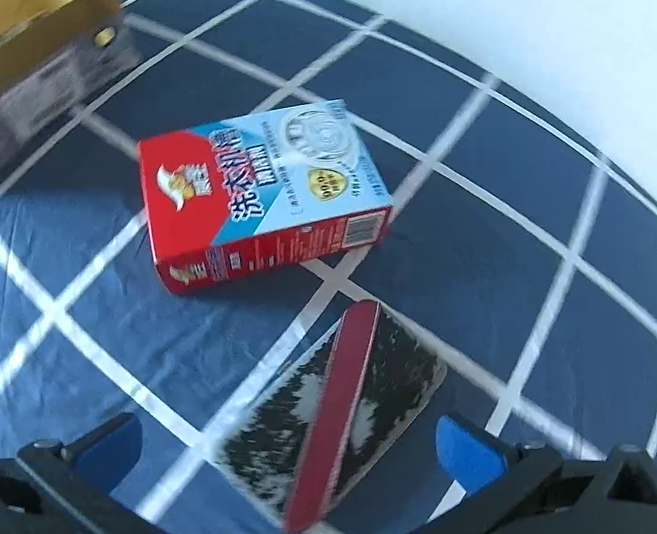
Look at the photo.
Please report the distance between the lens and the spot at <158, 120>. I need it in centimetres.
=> 38.0
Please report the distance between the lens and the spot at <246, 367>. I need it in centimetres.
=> 28.4
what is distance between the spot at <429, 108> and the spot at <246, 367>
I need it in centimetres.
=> 29.5
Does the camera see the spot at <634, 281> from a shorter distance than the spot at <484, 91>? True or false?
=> True.
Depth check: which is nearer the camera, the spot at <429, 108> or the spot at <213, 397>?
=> spot at <213, 397>
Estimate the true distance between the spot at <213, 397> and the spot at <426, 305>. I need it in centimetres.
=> 16.0
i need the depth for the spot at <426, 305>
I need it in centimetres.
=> 31.6
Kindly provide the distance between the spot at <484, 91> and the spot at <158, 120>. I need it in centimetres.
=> 33.1
